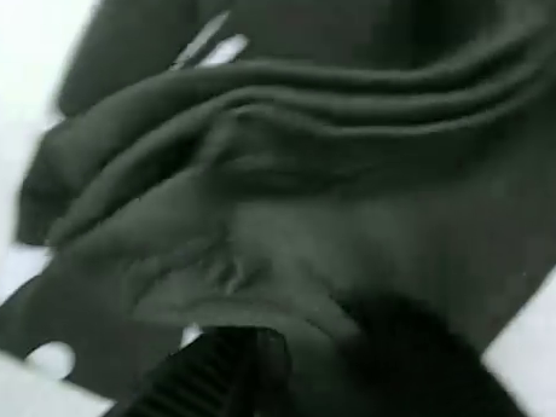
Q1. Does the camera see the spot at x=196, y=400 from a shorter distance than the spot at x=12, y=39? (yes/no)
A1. yes

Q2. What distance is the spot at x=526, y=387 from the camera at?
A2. Roughly 0.153m from the viewpoint.

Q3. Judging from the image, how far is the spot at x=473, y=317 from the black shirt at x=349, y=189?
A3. ~0.047m

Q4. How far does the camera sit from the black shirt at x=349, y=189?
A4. Roughly 0.128m from the viewpoint.

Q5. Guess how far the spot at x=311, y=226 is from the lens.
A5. Its depth is about 0.131m.

